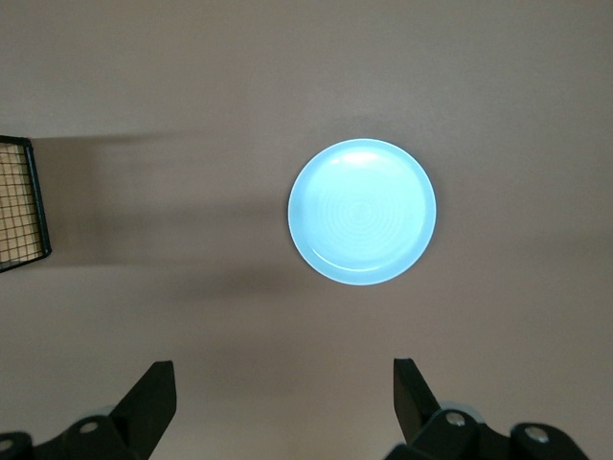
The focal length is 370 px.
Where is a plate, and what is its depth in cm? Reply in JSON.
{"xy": [362, 206], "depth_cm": 47.7}
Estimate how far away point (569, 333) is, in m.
0.498
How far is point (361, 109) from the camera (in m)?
0.457
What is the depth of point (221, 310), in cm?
51.2
